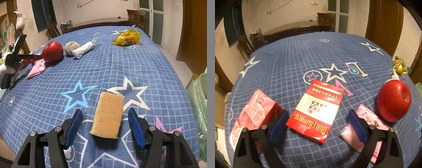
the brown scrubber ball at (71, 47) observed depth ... 0.26m
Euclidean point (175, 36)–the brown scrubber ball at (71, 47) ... 2.18m
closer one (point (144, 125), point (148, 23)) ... point (144, 125)
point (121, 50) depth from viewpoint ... 0.26m
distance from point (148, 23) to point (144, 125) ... 2.42m
